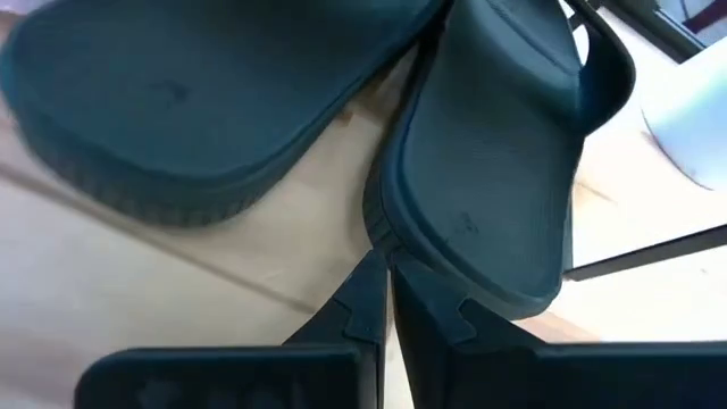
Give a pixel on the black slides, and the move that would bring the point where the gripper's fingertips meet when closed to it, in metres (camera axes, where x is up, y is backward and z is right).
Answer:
[256, 102], offset (0.052, -0.012, -0.045)

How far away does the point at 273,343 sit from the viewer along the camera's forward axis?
11.4 cm

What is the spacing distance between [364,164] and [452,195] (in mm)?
41

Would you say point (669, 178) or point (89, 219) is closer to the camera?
point (89, 219)

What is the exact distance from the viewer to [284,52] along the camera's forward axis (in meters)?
0.135

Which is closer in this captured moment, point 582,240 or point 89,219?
point 89,219

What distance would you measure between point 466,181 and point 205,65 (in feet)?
0.328

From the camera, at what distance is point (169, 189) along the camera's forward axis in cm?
10.4

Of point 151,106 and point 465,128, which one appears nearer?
point 151,106

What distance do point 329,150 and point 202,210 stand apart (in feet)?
0.189

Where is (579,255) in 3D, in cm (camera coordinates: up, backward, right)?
(-2.7, -19.1, 11.4)

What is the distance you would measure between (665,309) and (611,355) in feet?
0.736

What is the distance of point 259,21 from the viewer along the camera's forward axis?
136 mm

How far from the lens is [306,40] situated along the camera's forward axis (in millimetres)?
142

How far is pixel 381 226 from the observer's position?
132mm

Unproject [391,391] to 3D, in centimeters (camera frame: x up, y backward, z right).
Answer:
(-6.3, -12.3, 1.0)

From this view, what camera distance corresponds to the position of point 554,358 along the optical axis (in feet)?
0.121

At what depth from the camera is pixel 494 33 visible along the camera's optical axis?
199 millimetres
